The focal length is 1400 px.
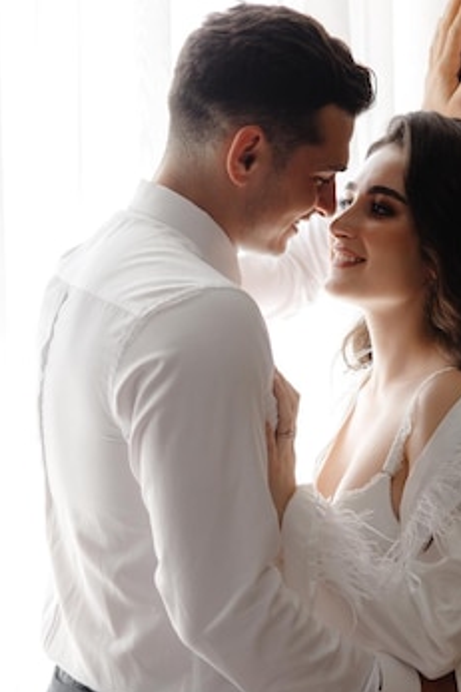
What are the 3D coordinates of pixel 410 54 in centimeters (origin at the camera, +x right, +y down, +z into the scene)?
(32, -51, 249)

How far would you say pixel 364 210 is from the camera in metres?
2.03

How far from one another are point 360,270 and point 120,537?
23.7 inches

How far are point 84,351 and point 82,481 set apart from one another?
16 centimetres

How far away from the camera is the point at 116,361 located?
156 cm

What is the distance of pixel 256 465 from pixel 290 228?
1.37ft

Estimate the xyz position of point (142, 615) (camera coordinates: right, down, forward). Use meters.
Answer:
(-0.10, 0.32, 1.65)

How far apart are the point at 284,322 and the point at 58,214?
1.35ft

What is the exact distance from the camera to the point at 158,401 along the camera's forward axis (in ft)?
4.92

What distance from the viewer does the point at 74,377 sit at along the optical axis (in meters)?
1.64

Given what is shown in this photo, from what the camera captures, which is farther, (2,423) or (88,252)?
(2,423)

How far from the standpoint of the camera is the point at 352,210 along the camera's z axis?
80.2 inches

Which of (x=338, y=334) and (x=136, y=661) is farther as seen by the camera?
(x=338, y=334)

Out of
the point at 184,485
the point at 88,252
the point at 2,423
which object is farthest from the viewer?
the point at 2,423

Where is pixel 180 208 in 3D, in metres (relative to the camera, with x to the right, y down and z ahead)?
(-0.06, -0.17, 1.73)

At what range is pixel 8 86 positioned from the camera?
2227 mm

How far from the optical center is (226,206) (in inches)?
68.8

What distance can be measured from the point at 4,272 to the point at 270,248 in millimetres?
549

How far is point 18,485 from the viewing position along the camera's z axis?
2215 millimetres

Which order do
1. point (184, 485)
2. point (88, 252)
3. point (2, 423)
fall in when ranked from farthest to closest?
point (2, 423) → point (88, 252) → point (184, 485)

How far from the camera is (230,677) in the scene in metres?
1.57

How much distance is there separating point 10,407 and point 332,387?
55 centimetres
